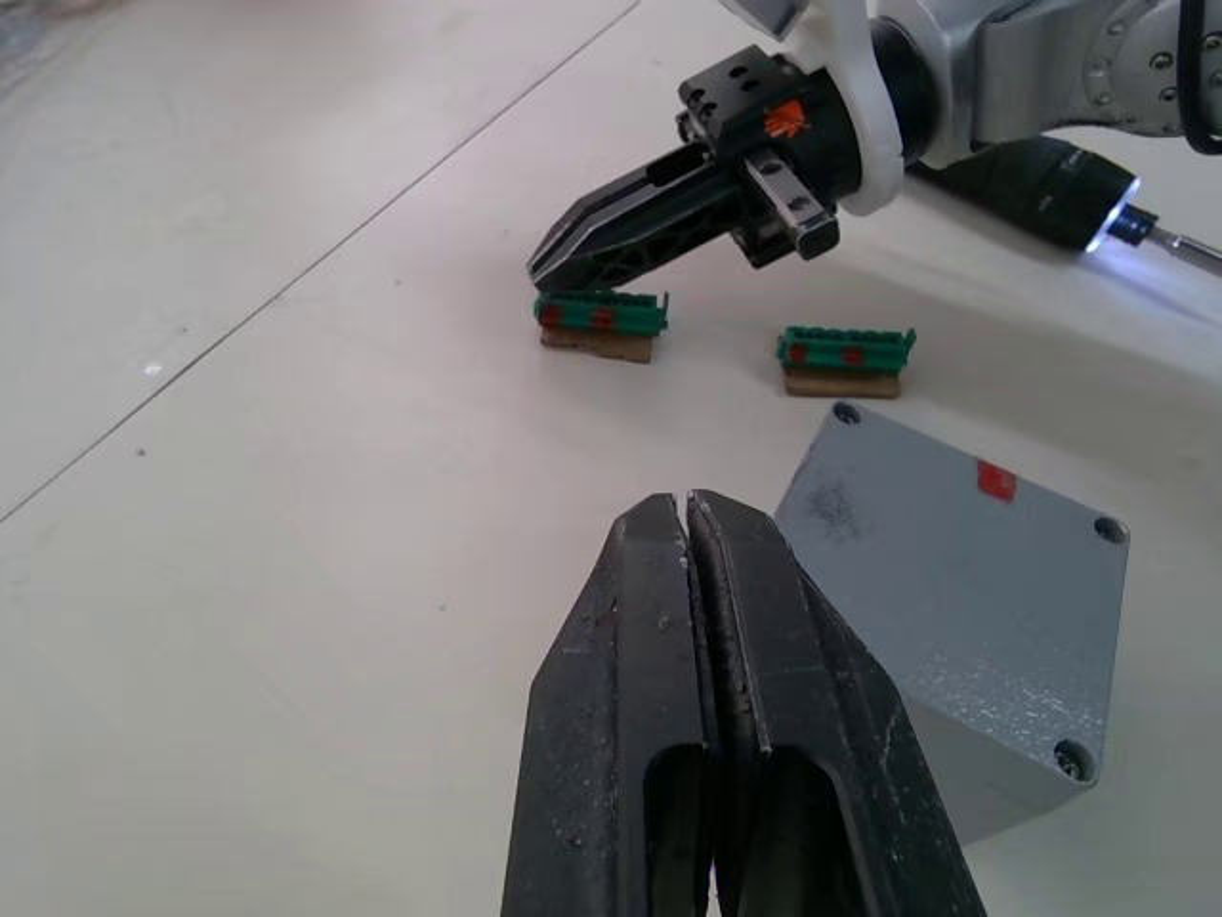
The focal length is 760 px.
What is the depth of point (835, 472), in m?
0.183
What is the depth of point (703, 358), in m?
0.280
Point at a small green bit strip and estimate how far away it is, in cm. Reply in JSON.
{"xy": [604, 321], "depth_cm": 27.2}
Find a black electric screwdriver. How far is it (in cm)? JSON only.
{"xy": [1060, 182], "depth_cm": 32.5}
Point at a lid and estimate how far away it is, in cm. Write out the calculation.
Position in the image: (955, 554)
Opposite edges: (785, 495), (1111, 658)
Span in the image = sqrt((1111 - 785)**2 + (658 - 495)**2) = 364 px
Actual span ~ 7.6 cm
Distance = focal length * actual span / span in the image = 760 * 7.6 / 364 = 15.9 cm
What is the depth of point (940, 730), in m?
0.151
